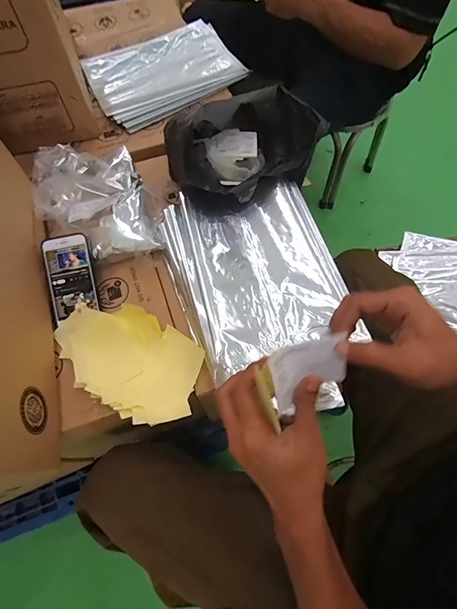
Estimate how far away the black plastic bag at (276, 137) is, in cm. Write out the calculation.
Opposite edges: (169, 171), (327, 130)
Physical size ≈ 25.8 cm
Size in pixels = √((327 - 169)² + (171 - 130)²) = 163 px
Focal length ≈ 330 px
Distance from the camera = focal length · physical size / size in pixels = 330 · 25.8 / 163 = 52.2 cm
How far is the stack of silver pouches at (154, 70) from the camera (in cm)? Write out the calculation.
Opposite edges: (97, 102), (225, 45)
Physical size ≈ 30.3 cm
Size in pixels = √((225 - 97)² + (102 - 45)²) = 140 px
Distance from the camera = focal length · physical size / size in pixels = 330 · 30.3 / 140 = 71.4 cm
